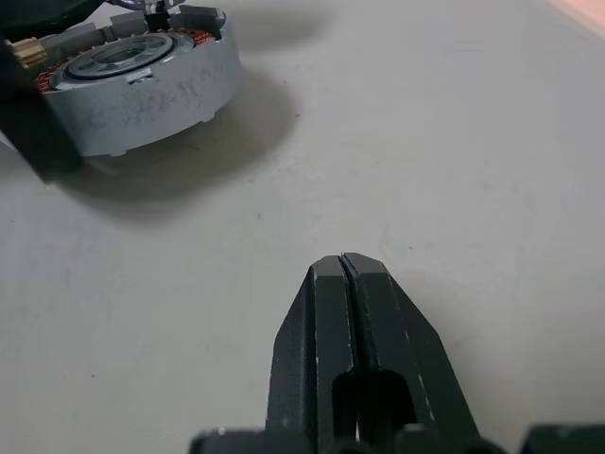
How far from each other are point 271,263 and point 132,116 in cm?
7.2

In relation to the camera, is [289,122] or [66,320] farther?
[289,122]

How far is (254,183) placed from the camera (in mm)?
149

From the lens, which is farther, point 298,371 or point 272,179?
point 272,179

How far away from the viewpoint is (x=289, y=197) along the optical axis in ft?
0.47

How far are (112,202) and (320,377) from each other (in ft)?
0.41

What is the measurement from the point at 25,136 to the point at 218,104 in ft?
0.22

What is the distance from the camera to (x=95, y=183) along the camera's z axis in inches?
6.14

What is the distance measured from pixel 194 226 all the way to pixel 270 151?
45 mm

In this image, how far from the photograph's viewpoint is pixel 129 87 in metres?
0.13

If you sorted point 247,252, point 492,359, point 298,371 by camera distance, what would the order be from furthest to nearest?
1. point 247,252
2. point 492,359
3. point 298,371

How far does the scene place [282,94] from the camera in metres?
0.18

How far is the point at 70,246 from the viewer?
0.14 m

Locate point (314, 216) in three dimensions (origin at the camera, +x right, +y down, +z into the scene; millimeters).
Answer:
(6, -4, 130)

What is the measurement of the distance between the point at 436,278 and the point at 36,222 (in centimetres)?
14.9

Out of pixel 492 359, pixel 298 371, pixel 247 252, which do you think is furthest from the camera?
pixel 247 252

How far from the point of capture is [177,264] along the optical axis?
0.440 ft

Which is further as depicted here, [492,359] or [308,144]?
[308,144]

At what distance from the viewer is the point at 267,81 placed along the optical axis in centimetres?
18.7

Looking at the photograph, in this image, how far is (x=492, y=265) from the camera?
122 mm

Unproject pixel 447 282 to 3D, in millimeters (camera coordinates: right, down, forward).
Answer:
(49, 17, 120)

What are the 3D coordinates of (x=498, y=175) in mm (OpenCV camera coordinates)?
(79, -21, 146)

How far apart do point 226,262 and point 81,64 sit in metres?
0.10
